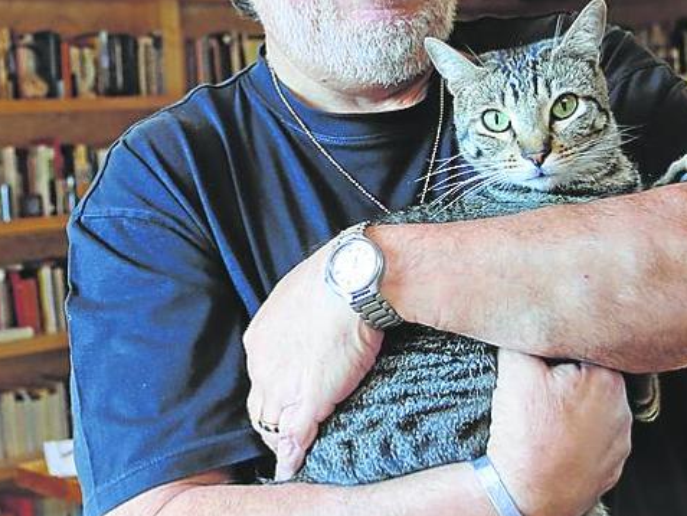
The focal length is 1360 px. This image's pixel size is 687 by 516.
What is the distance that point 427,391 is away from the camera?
946 millimetres

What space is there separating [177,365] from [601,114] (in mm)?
405

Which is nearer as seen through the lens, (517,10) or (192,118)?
(192,118)

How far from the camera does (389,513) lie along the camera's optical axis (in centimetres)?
86

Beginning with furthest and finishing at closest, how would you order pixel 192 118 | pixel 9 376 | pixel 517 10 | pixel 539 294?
pixel 517 10, pixel 9 376, pixel 192 118, pixel 539 294

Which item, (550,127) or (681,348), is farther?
(550,127)

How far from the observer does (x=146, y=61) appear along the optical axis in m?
5.11

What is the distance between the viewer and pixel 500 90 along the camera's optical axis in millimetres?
1040

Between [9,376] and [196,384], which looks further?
[9,376]

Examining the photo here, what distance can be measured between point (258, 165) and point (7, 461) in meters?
3.88

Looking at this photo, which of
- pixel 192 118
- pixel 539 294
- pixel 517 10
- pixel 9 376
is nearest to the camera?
pixel 539 294

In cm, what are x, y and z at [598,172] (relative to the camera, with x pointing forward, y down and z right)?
(109, -7, 20)

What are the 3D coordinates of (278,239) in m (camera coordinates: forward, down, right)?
(1.01, -0.01, -0.05)

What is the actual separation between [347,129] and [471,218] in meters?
0.13

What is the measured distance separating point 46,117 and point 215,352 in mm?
4280

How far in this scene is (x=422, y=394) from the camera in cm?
95

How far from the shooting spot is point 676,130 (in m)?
1.09

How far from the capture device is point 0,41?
15.4 ft

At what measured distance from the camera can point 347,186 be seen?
3.42ft

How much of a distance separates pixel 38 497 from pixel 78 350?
4.00m

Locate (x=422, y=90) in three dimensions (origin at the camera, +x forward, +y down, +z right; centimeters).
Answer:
(108, -13, 6)

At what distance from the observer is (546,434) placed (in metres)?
0.85

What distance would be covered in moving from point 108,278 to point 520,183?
0.34m
